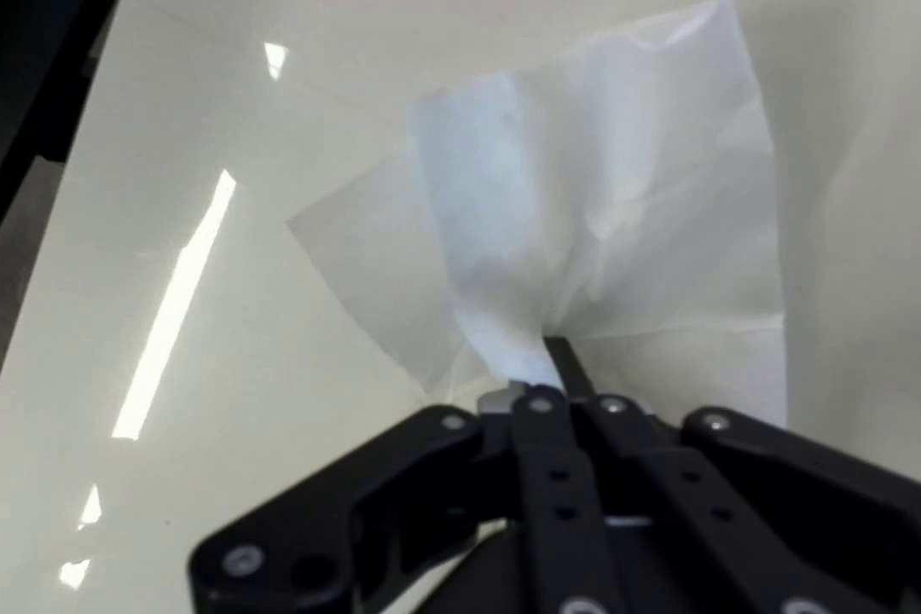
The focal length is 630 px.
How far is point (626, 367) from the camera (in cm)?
17.2
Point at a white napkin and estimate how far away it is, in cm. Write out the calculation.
Position in the image: (565, 216)
Endpoints: (298, 239), (775, 211)
Size in pixels = sqrt((775 - 298)**2 + (239 - 211)**2) = 478 px
Physical size ~ 13.1 cm
Depth = focal length * physical size / size in pixels = 630 * 13.1 / 478 = 17.3 cm
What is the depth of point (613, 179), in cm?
16.1
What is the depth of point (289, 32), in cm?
18.2
